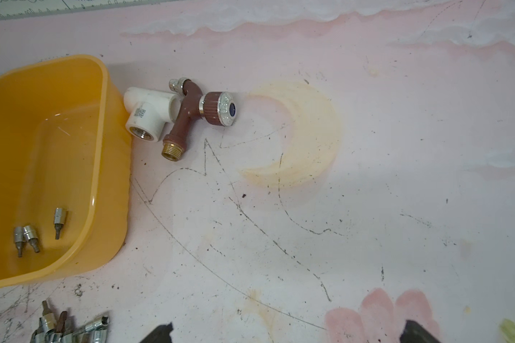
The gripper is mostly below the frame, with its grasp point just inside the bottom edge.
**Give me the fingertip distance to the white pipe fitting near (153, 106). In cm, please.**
30.0

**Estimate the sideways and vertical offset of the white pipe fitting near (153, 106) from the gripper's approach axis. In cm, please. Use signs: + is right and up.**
(-16.2, 4.7)

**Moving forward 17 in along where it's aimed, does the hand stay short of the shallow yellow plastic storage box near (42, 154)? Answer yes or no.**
no

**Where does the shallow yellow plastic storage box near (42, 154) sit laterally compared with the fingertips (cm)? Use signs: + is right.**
-32.5

